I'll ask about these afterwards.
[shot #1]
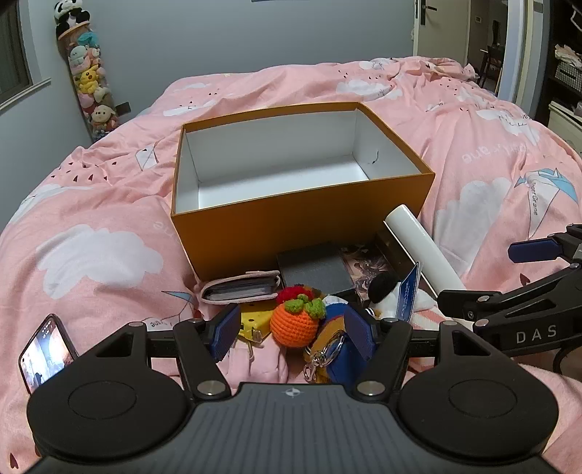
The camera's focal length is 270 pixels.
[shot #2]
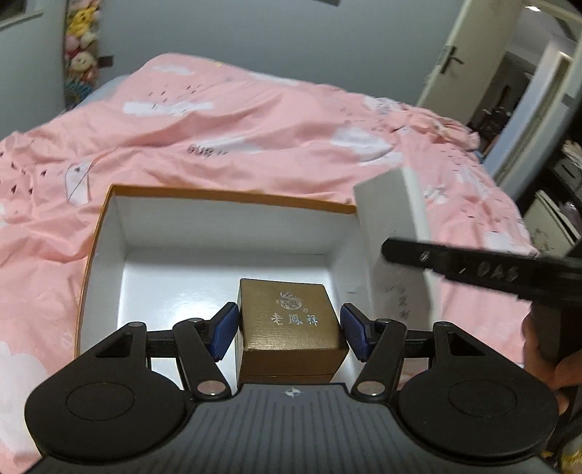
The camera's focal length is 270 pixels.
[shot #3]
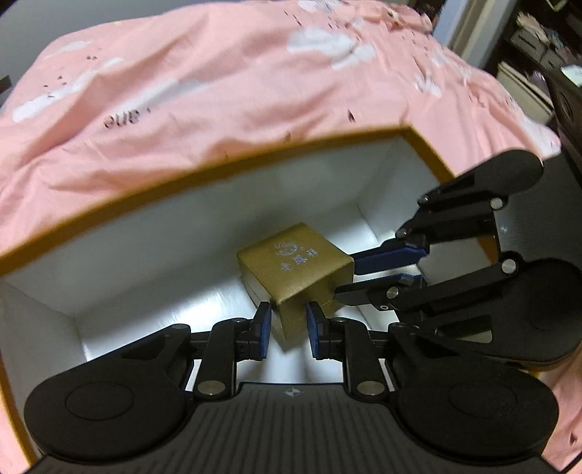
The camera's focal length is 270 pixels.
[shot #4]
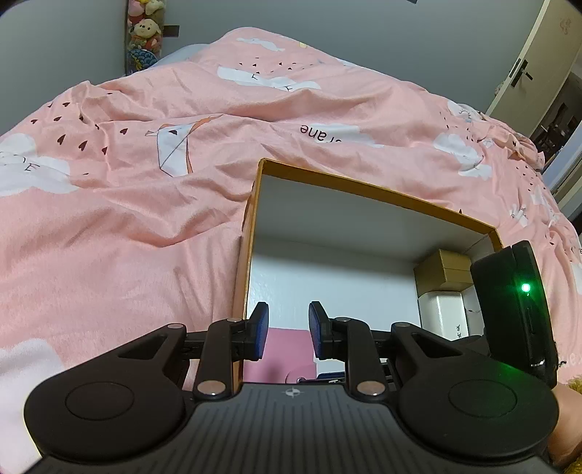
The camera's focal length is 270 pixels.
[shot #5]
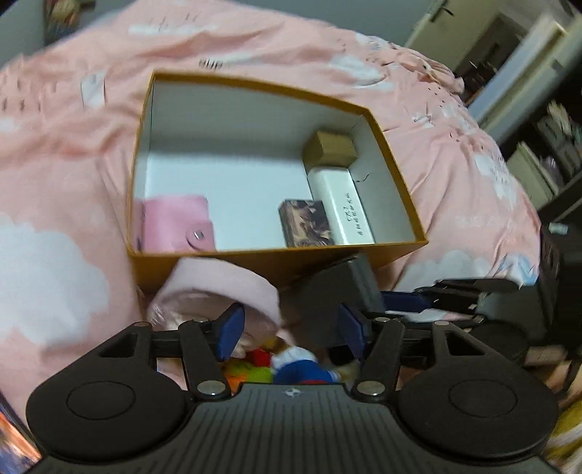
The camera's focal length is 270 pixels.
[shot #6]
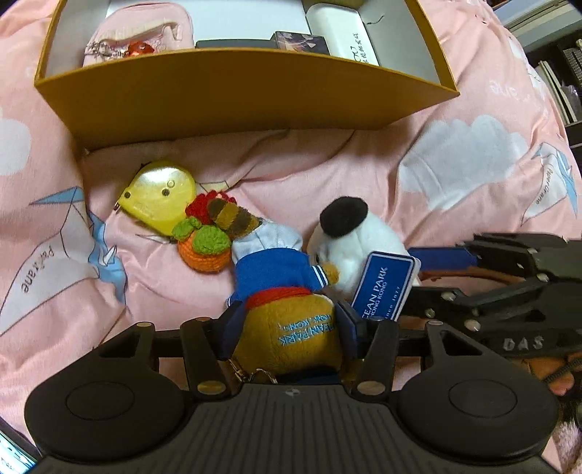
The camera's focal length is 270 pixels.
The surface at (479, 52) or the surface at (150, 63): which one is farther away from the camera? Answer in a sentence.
The more distant is the surface at (479, 52).
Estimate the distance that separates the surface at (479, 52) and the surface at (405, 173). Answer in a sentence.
The distance is about 0.215 m.
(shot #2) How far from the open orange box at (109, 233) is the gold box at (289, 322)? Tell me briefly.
Estimated: 0.220 m.
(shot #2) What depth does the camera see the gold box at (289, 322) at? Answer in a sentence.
The gold box at (289, 322) sits about 0.140 m away.
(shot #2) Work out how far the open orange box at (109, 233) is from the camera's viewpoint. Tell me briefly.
Somewhere near 0.237 m.
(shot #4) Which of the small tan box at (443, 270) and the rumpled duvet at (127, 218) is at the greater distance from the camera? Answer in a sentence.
That's the small tan box.
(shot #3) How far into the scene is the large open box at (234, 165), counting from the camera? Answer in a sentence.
That's 0.134 m.
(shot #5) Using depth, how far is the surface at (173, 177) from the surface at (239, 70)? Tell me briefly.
Roughly 0.261 m in a straight line.
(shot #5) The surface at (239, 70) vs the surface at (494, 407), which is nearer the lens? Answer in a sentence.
It looks like the surface at (494, 407) is nearer.
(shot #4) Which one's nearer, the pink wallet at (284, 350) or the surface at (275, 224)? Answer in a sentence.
It's the pink wallet at (284, 350).
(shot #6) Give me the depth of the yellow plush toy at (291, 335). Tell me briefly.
Approximately 0.115 m.
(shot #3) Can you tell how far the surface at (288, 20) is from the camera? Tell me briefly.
Around 0.409 m.
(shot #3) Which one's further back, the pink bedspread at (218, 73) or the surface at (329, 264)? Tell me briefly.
The pink bedspread at (218, 73), by depth.
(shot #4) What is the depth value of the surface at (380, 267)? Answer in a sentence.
The depth is 0.331 m.
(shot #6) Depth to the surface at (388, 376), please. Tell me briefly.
Roughly 0.064 m.
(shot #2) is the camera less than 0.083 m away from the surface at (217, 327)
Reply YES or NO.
NO.
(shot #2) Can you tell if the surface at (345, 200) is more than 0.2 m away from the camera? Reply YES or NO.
YES.
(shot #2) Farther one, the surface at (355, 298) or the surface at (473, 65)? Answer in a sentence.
The surface at (473, 65) sits farther back.
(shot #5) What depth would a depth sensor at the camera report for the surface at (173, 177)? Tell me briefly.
0.311 m or so.
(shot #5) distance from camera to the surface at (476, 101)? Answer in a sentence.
I'd say 2.559 m.
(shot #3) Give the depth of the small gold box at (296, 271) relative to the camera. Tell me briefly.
Roughly 0.161 m.
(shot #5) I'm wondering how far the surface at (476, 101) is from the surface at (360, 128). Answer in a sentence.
My estimate is 3.583 m.
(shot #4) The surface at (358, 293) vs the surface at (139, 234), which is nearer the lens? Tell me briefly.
Closer: the surface at (139, 234)
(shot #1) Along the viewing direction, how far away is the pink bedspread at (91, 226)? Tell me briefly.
Roughly 0.262 m.
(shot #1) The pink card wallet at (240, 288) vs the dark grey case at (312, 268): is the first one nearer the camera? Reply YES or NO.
YES.
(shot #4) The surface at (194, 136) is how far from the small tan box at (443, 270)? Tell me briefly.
Approximately 0.362 m.
